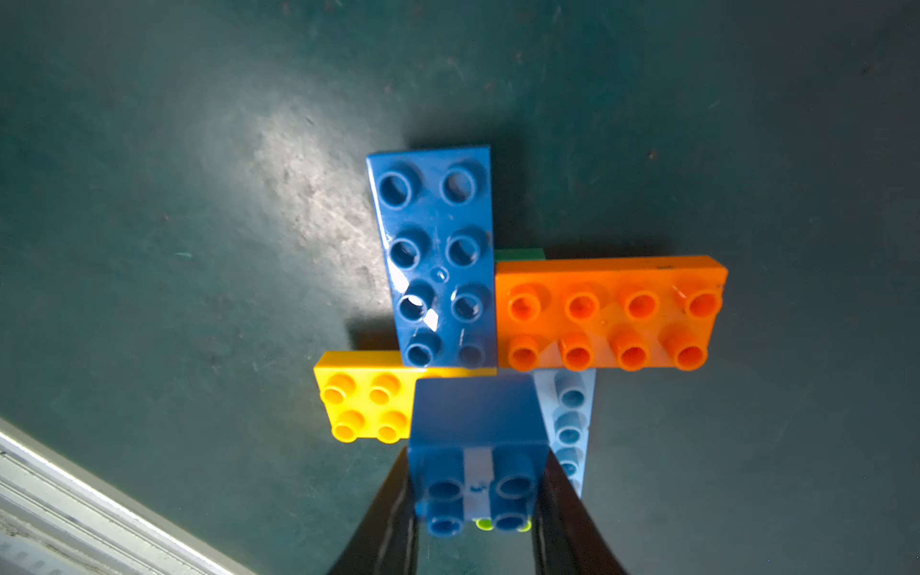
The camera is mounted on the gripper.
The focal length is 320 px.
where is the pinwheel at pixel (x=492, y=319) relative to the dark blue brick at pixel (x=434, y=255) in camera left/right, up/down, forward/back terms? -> Right: 1.7 centimetres / down: 1.8 centimetres / forward: 0.6 centimetres.
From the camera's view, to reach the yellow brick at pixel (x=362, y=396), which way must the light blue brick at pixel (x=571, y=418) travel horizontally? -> Left.
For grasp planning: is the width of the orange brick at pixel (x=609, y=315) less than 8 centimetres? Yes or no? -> Yes.
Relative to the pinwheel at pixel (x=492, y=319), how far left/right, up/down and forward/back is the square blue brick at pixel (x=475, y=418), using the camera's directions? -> Left: 0.6 centimetres / down: 2.2 centimetres / back: 1.7 centimetres.
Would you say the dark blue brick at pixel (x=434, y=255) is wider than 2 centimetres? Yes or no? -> Yes.
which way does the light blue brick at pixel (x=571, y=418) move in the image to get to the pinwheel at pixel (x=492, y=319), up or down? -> Up.
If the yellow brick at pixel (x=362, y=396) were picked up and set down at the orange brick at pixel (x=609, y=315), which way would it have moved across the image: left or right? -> Right.
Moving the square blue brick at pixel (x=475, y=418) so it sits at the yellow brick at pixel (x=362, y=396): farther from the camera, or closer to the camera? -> Farther.
